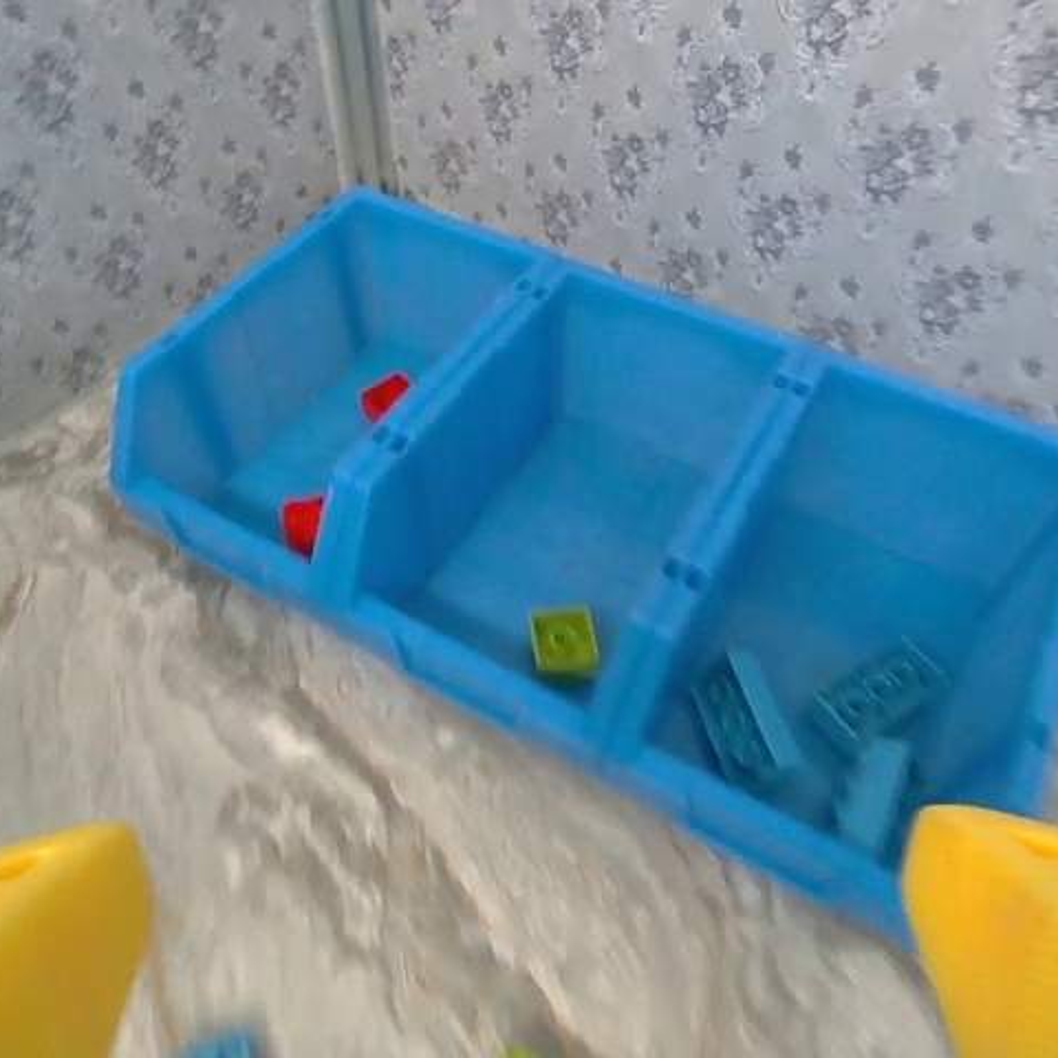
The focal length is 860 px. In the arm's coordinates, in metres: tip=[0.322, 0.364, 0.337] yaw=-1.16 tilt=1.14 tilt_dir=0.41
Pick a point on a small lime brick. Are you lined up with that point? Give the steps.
Small lime brick: at (563, 640)
Going straight down, the gripper lands: below the picture
Error right in the picture: about 0.022 m
Error up in the picture: about 0.213 m
Picture right, in the arm's axes = (cos(yaw), sin(yaw)) = (cos(-1.16), sin(-1.16)) = (0.399, -0.917)
Picture up, in the arm's axes = (-sin(yaw), cos(yaw)) = (0.917, 0.399)
Move = error right * picture right + error up * picture up = 0.022 * (0.399, -0.917) + 0.213 * (0.917, 0.399) = (0.204, 0.065) m
Goal = tip + move = (0.322, 0.364) + (0.204, 0.065) = (0.526, 0.429) m
Length of the move = sqrt(0.204^2 + 0.065^2) = 0.214 m
Lined up (within 0.02 m)? 0.214 >= 0.02, so no
